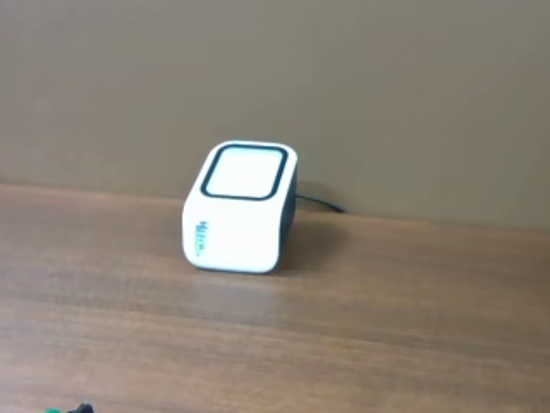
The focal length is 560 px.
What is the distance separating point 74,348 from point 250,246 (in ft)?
0.526

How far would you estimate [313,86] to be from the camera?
1.956ft

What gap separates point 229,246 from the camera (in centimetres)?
51.2

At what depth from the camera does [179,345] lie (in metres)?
0.427

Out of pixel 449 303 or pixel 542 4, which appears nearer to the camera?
pixel 449 303

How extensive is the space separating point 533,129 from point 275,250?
29.3 centimetres

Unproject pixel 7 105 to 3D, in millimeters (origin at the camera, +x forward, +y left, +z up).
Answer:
(709, 303, 115)

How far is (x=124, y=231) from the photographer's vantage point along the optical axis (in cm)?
61.3

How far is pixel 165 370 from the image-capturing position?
40.0 cm

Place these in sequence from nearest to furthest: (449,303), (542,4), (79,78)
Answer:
(449,303) < (542,4) < (79,78)

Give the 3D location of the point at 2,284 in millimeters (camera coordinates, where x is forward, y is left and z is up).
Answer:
(522, 231, -69)

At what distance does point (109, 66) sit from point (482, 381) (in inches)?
20.05

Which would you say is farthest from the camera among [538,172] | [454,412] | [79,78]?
[79,78]

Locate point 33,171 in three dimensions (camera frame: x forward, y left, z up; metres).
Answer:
(0.736, 0.287, 0.041)

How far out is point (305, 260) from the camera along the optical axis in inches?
21.21

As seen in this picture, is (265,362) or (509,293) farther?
(509,293)

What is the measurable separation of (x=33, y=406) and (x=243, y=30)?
396 mm

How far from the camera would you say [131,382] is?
0.389 meters

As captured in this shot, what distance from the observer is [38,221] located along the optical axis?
2.111ft

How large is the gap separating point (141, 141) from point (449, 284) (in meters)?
0.389

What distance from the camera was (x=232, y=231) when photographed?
507 mm

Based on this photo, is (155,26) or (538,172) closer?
(538,172)

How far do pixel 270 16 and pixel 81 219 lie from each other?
29.6 cm
